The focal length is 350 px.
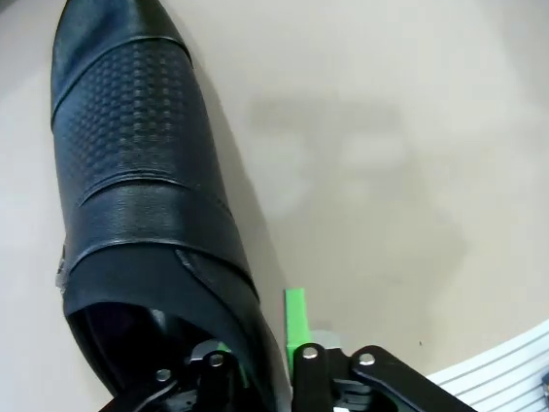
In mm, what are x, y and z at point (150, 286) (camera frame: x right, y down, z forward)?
(-35, 23, 94)

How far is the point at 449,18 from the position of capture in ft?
0.542

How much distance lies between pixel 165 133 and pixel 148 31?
61 mm

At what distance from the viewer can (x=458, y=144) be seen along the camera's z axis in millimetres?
177

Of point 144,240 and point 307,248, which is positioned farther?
point 307,248

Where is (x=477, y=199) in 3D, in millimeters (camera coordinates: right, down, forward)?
(118, -4, 182)

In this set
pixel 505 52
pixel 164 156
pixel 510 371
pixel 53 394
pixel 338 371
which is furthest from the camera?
pixel 510 371

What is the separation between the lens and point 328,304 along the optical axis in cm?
19.7

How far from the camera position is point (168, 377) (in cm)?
9.5

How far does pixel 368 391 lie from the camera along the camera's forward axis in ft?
0.297

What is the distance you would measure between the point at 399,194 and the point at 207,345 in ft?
0.421

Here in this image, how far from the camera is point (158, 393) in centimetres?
8.9

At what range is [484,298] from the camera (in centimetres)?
19.1

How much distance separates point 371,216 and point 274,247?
0.056 meters

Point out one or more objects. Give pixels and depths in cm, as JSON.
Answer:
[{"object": "black loafer", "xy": [136, 170], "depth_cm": 11.4}]

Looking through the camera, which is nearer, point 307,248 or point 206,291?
point 206,291

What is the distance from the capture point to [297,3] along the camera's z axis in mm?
170
